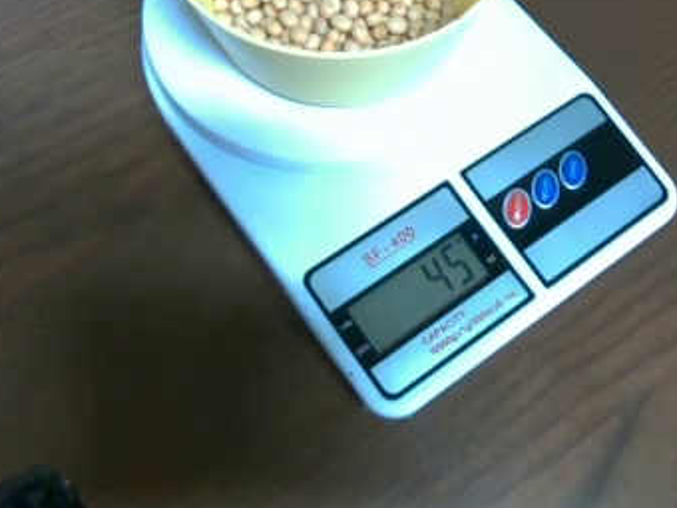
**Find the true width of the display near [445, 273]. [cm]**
2.0 cm.

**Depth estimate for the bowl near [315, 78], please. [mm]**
206 mm.

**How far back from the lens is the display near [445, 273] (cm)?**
23.9 cm.

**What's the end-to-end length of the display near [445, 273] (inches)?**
2.0 in.

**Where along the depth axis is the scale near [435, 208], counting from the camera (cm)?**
24.5 cm.

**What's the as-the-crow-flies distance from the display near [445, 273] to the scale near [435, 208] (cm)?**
2.6 cm.

